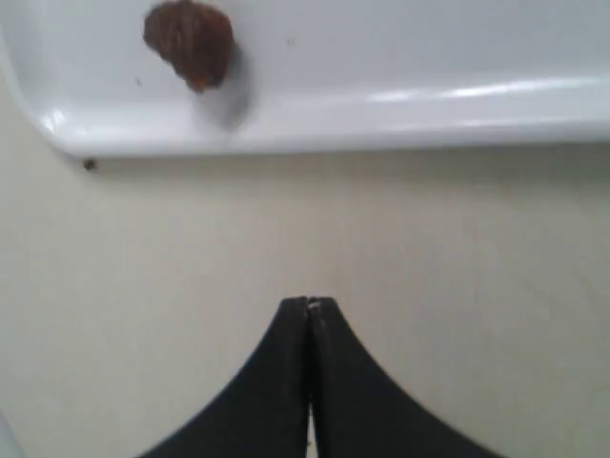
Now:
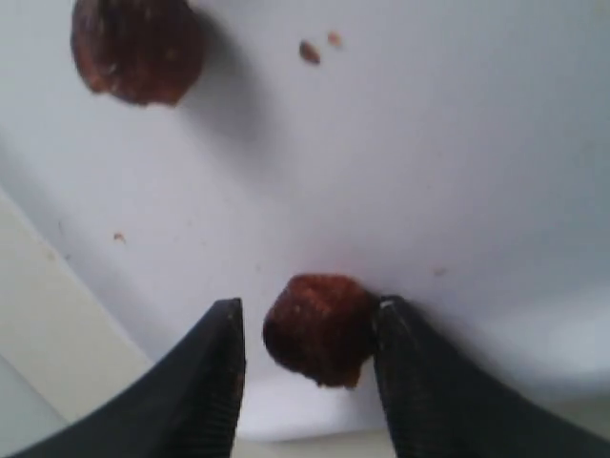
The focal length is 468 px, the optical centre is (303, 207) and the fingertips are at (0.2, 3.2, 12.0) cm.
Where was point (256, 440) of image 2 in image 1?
[52, 144]
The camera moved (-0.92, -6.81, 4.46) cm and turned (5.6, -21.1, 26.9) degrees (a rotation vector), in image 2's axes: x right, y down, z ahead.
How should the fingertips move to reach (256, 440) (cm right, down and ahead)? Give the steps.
In image 1: (52, 144)
Lens distortion: small
With the camera's turn undone = (52, 144) rotated by (-5.6, 21.1, -26.9) degrees = (248, 263)
Disparity in y = 263 − 440 = -177 px
Pixels from centre = 263 − 207 = 56 px
Depth = (focal length × move down − pixels from centre × move ahead) / disparity = (468 × (-6.81) − 56 × 4.46) / (-177) = (-3187.08 − 249.76) / (-177) = -3436.84 / (-177) = 19.4 cm
Right of the camera ≈ -1.9 cm
Down from the camera ≈ 9.5 cm
From the fingertips = (right, down, depth) − fingertips = (-1.9, 9.5, 19.4) − (0.2, 3.2, 12.0) = (-2.1, 6.3, 7.4) cm
Between the fingers? no
